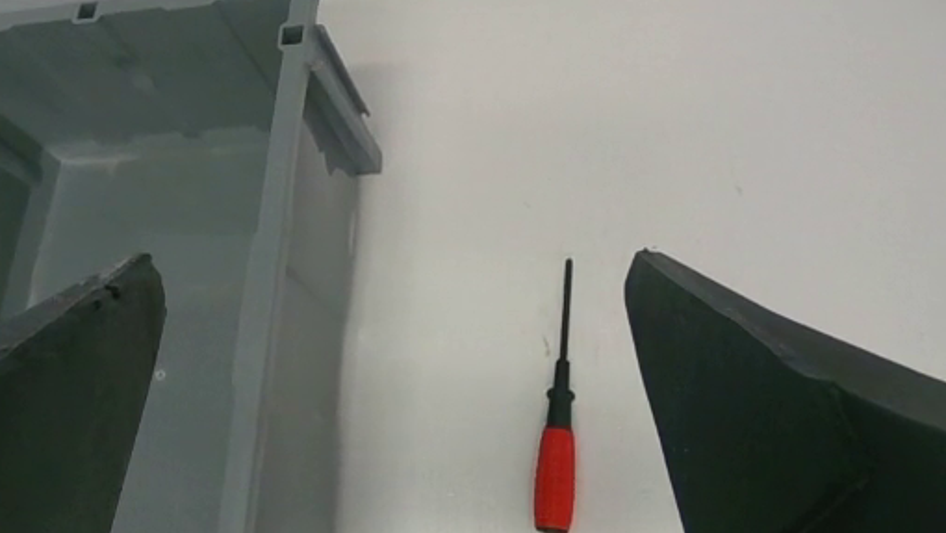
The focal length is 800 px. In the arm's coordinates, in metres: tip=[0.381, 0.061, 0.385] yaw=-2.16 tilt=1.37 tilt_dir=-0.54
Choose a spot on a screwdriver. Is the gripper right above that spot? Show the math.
Screwdriver: at (557, 431)
Spot straight below the gripper: (545, 474)
Error right in the picture: about 0.009 m
Error up in the picture: about 0.023 m
Picture right, in the arm's axes = (cos(yaw), sin(yaw)) = (cos(-2.16), sin(-2.16)) = (-0.556, -0.831)
Picture up, in the arm's axes = (-sin(yaw), cos(yaw)) = (0.831, -0.556)
Move = error right * picture right + error up * picture up = 0.009 * (-0.556, -0.831) + 0.023 * (0.831, -0.556) = (0.014, -0.020) m
Target = tip + move = (0.381, 0.061) + (0.014, -0.020) = (0.395, 0.041) m
Length of the move = sqrt(0.014^2 + (-0.020)^2) = 0.024 m
Lined up (within 0.02 m)? 0.024 >= 0.02, so no
